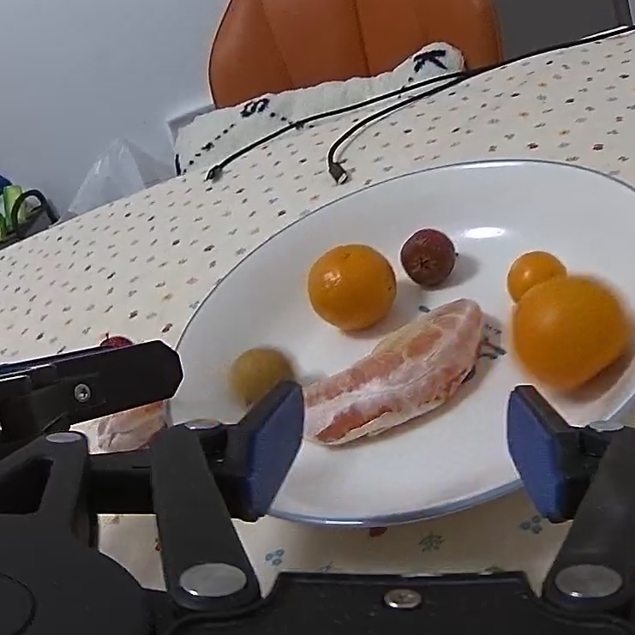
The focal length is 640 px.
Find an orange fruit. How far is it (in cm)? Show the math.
Position in the image: (352, 285)
Edges: (308, 287), (396, 287)
Size in the image = 396 - 308 = 88 px
Real size ≈ 3.9 cm
Distance = focal length × real size / size in the image = 640 × 3.9 / 88 = 28.4 cm
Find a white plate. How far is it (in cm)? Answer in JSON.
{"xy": [448, 460], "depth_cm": 21.4}
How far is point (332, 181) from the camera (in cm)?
46.5
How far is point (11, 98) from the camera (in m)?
1.695
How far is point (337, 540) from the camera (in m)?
0.204
